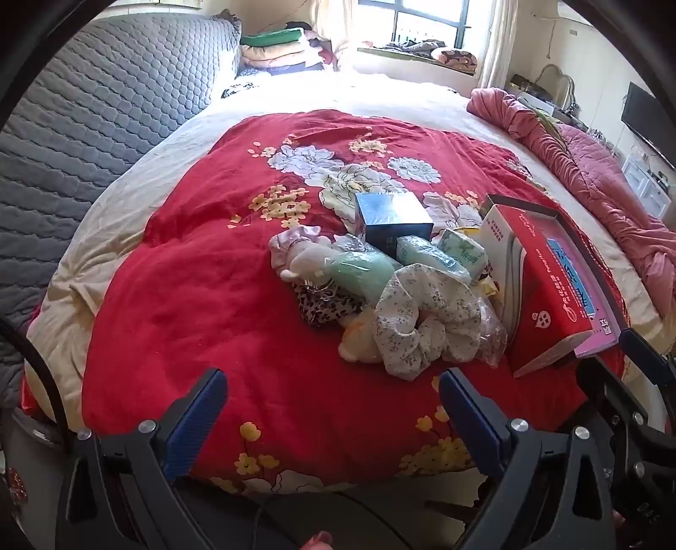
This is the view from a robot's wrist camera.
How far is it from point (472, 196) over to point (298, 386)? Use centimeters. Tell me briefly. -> distance from point (472, 196) to point (298, 386) is roughly 43.6 cm
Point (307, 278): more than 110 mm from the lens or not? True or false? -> true
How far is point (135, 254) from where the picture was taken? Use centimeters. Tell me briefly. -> Point (135, 254) has a depth from the camera of 27.6 cm.
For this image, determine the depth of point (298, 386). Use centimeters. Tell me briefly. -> From where the picture was taken, point (298, 386) is about 21.1 cm away.
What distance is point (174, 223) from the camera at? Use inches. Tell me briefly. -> Looking through the camera, point (174, 223) is about 12.7 in away.
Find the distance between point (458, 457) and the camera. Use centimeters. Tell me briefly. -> The z-distance from the camera to point (458, 457) is 20.3 cm.
